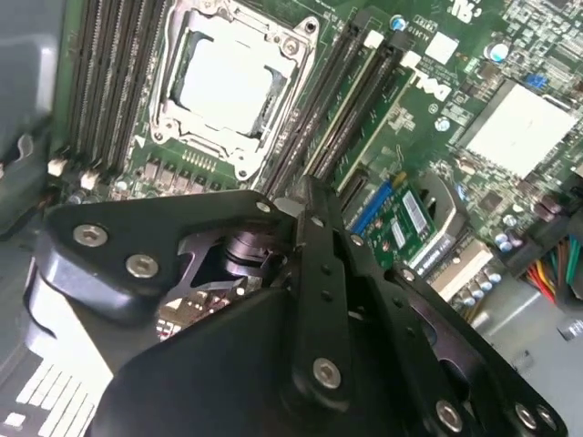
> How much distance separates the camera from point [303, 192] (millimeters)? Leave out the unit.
157
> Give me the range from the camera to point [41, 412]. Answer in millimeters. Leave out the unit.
185
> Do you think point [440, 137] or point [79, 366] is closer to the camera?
point [79, 366]
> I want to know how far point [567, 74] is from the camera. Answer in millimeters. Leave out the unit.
192
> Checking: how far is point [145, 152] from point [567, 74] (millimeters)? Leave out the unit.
246
